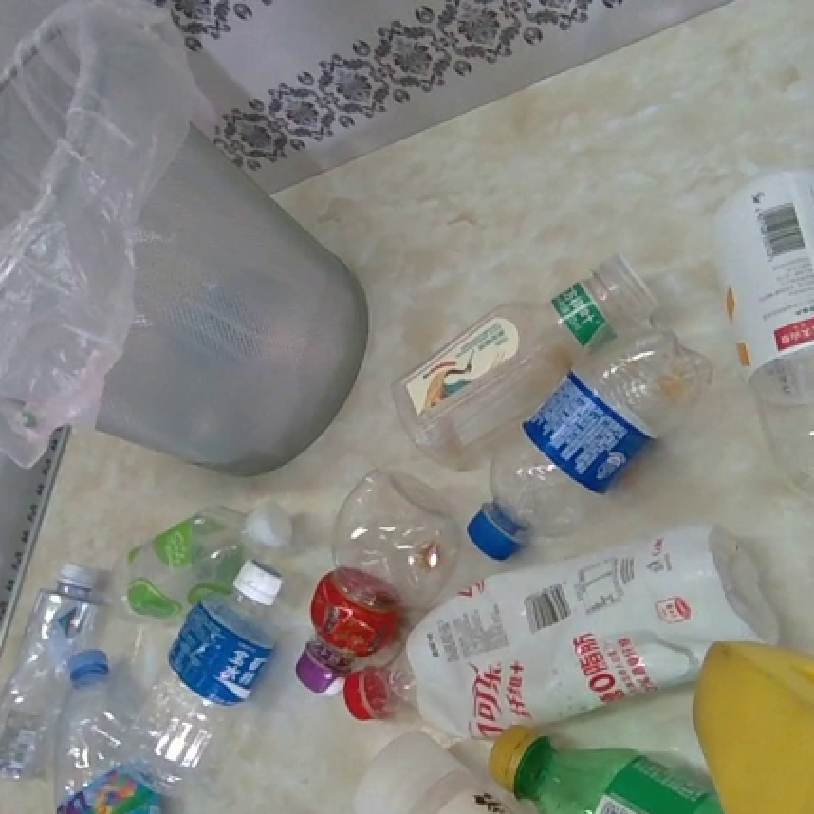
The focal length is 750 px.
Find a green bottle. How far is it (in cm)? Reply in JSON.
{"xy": [602, 797], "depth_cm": 31.1}
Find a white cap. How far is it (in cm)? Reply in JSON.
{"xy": [412, 761], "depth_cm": 38.5}
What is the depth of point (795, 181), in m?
0.355
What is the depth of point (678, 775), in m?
0.318
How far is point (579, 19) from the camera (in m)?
0.535
